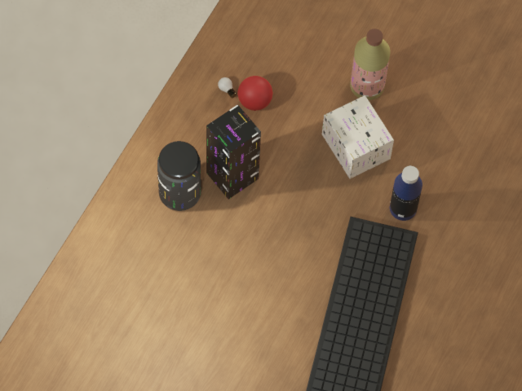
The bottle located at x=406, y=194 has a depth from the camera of 12 ft.
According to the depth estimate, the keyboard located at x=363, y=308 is 12 ft from the camera.
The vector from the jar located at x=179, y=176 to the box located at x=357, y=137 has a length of 1 ft.
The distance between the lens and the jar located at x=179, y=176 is 12 ft.
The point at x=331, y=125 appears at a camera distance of 12 ft.
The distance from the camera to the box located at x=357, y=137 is 12 ft.
